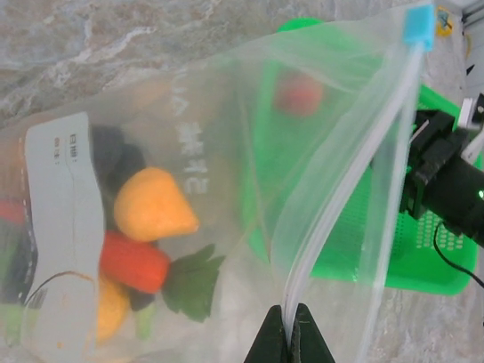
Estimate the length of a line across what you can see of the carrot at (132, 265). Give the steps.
Physical size ≈ 4.1 cm
Edges: (126, 285), (140, 242)
Apparent size = √((140 − 126)² + (285 − 242)²) = 45 px
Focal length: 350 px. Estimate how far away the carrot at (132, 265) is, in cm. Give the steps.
Depth = focal length × physical size / apparent size = 350 × 4.1 / 45 = 31.9 cm
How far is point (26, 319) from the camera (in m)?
0.289
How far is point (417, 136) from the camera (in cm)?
30.3
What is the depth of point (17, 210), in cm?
29.0
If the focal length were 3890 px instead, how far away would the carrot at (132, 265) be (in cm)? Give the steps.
Depth = focal length × physical size / apparent size = 3890 × 4.1 / 45 = 354.4 cm
